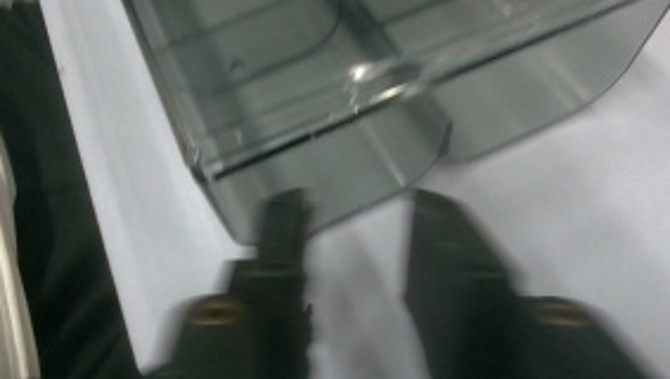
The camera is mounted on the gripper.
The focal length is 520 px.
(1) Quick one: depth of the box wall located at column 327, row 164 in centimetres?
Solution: 11.3
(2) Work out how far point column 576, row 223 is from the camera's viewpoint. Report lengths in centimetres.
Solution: 14.2
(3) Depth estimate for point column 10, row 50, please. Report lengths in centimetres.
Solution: 25.4
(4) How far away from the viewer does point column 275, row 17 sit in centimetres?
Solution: 18.5
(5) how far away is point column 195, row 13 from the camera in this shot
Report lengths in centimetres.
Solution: 18.8
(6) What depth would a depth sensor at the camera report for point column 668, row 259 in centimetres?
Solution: 13.6
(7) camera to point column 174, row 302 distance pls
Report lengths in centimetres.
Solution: 13.5
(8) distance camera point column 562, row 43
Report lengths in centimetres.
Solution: 12.3
